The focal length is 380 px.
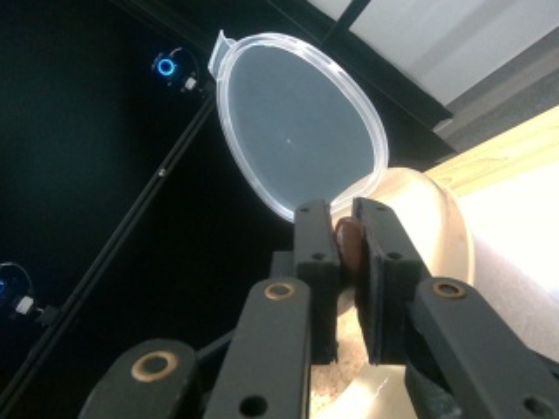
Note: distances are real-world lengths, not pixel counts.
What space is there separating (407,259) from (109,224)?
4.106 feet

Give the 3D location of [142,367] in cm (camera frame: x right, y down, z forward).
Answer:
(-2.0, 2.4, 5.8)

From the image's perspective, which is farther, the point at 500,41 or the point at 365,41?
the point at 365,41

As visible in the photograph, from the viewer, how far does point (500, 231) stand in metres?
0.34

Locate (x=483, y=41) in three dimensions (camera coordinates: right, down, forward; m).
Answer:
(0.876, -0.726, 1.564)

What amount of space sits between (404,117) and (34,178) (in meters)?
1.37

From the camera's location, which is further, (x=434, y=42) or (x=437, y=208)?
(x=434, y=42)

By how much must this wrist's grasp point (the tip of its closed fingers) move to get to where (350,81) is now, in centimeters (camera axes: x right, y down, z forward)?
(1.9, -7.2, 7.9)

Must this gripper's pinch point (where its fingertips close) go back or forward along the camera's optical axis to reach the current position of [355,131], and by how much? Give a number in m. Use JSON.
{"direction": "forward", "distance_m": 0.096}

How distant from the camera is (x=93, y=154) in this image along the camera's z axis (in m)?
1.23

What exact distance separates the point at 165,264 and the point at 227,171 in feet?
1.30

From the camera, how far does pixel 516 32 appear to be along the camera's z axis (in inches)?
58.50

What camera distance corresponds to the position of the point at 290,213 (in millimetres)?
321

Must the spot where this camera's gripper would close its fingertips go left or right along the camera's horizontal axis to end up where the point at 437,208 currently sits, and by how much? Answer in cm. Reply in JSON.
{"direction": "right", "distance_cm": 6.1}

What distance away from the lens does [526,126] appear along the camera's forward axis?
40.8 cm

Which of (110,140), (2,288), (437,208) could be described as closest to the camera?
(437,208)

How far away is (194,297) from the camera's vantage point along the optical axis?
126.2 cm

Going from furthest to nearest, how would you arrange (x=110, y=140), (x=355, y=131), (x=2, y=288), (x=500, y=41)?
(x=500, y=41), (x=110, y=140), (x=2, y=288), (x=355, y=131)

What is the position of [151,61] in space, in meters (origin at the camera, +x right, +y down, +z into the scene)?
(-0.459, -0.532, 1.398)

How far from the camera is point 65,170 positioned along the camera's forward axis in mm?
1187

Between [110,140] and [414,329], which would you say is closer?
[414,329]

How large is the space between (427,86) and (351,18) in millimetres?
898

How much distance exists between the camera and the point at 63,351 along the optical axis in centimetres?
107.0

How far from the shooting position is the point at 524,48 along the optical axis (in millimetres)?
1527

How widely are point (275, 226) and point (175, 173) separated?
1.319ft

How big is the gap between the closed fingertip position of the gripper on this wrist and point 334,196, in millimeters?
167

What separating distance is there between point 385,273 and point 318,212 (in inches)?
1.56
